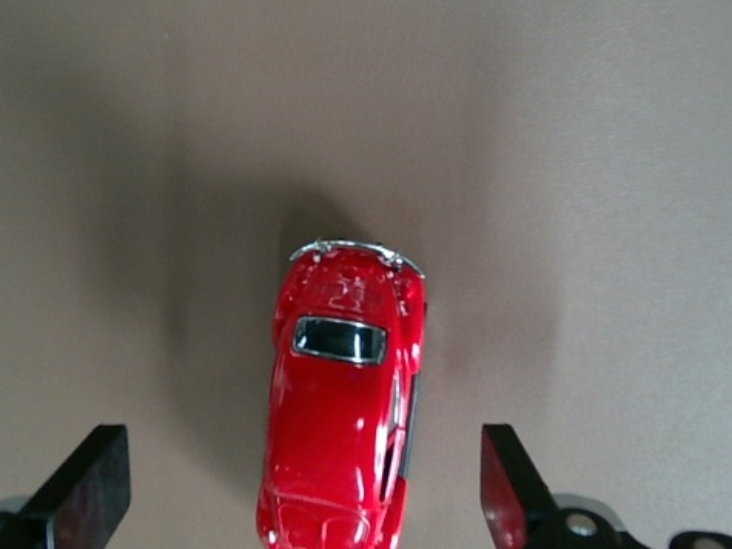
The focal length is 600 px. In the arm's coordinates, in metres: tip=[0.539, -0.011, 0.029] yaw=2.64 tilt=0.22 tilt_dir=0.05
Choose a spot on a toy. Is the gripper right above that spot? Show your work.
Toy: at (344, 427)
Spot straight below the gripper: (306, 436)
Offset right in the picture ≈ 0.012 m
Offset up in the picture ≈ 0.009 m
Picture right, in the arm's axes = (cos(yaw), sin(yaw)) = (cos(2.64), sin(2.64)) = (-0.877, 0.481)
Picture up, in the arm's axes = (-sin(yaw), cos(yaw)) = (-0.481, -0.877)
Move = offset right * picture right + offset up * picture up = 0.012 * (-0.877, 0.481) + 0.009 * (-0.481, -0.877) = (-0.015, -0.002) m
Target = tip + move = (0.539, -0.011) + (-0.015, -0.002) = (0.524, -0.013) m
Length of the move = sqrt((-0.015)^2 + (-0.002)^2) = 0.015 m
Lined up (within 0.02 m)? 0.015 < 0.02, so yes
